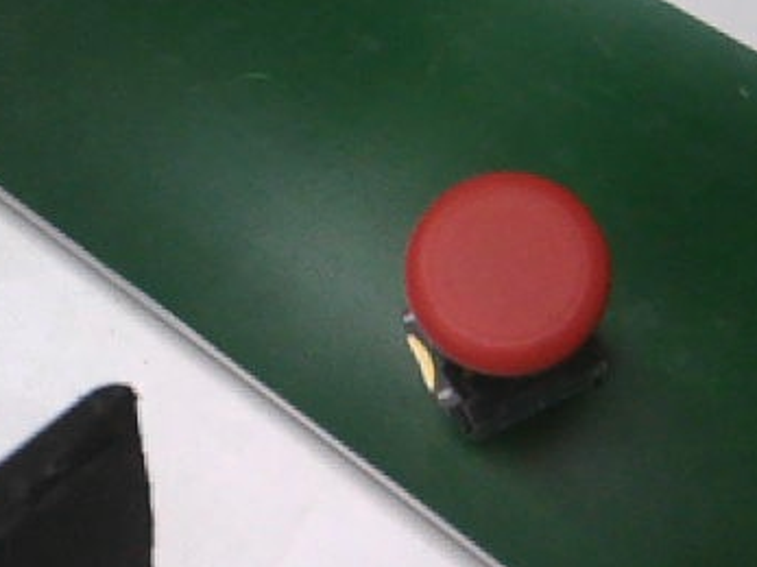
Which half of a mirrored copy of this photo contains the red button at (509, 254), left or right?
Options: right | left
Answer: left
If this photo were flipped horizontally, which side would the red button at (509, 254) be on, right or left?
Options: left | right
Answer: left
